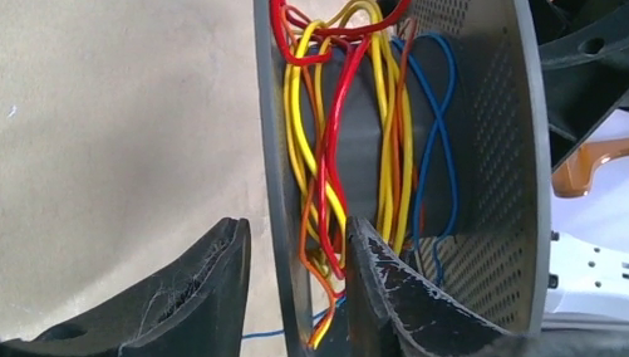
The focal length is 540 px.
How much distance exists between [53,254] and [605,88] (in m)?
0.275

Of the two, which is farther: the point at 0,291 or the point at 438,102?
the point at 0,291

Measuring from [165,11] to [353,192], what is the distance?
0.229 metres

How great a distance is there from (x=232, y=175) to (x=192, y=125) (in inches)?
1.99

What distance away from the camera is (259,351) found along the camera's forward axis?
0.404 meters

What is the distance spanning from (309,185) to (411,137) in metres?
0.042

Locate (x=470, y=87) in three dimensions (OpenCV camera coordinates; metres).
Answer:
(0.053, -0.031, 0.181)

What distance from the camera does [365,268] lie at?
4.18 inches

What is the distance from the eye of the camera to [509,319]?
15.4 centimetres

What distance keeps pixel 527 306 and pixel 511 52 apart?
0.230ft

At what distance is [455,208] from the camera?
0.192 metres

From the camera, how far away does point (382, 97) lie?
0.624 feet

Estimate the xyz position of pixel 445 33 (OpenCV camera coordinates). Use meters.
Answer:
(0.048, -0.054, 0.195)

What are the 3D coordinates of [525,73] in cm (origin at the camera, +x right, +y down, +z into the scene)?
(5.8, -2.9, 14.5)

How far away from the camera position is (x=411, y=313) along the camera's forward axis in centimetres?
8.3

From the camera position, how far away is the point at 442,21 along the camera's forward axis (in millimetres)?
195

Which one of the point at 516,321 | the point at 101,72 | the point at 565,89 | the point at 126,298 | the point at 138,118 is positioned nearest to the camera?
the point at 126,298

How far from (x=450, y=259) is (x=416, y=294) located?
114mm

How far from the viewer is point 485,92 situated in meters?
0.171

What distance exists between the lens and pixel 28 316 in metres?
0.270

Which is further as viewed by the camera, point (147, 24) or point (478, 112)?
point (147, 24)

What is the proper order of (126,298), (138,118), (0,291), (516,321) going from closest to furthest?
(126,298), (516,321), (0,291), (138,118)

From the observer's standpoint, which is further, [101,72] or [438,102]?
[101,72]
